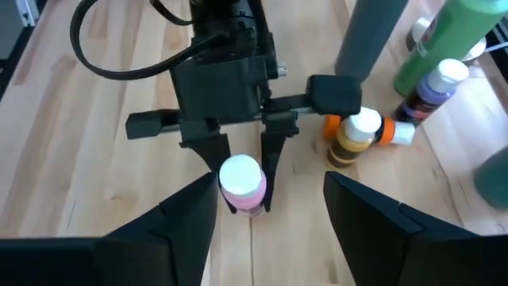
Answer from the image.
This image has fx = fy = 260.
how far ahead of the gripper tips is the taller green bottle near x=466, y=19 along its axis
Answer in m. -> ~0.168 meters
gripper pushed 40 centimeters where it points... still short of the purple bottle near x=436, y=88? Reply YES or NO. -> NO
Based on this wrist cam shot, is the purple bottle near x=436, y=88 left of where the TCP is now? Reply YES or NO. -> NO
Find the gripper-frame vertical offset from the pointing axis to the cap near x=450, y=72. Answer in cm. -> up: 3.1 centimeters
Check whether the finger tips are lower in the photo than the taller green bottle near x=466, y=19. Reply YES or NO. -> YES
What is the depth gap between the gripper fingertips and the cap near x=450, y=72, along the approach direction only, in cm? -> ~15.5 centimeters
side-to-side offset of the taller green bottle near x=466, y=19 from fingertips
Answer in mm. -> right: 189 millimeters
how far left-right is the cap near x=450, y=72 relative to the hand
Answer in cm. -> right: 17.8 centimeters
